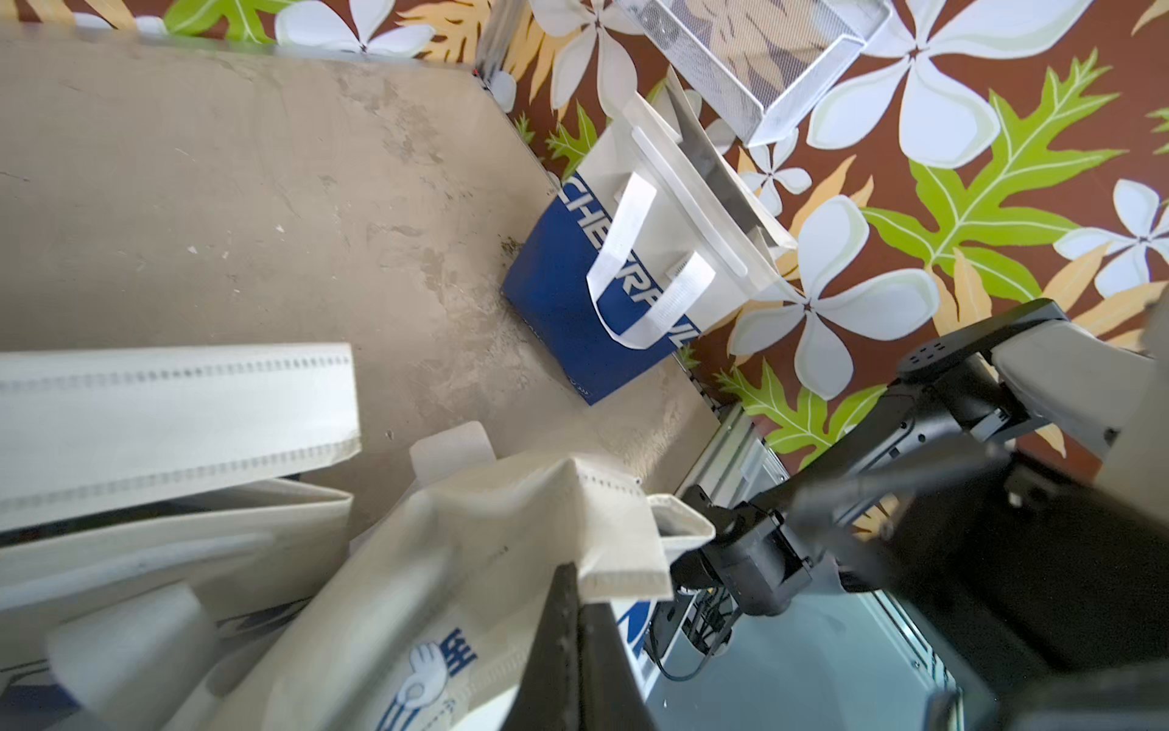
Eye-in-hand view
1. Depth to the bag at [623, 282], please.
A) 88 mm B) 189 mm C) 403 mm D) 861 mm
C)
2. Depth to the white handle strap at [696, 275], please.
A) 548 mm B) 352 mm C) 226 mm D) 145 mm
B)
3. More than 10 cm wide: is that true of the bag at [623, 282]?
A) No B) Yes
B)
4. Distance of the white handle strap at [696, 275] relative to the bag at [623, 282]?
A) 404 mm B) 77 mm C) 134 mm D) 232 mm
B)
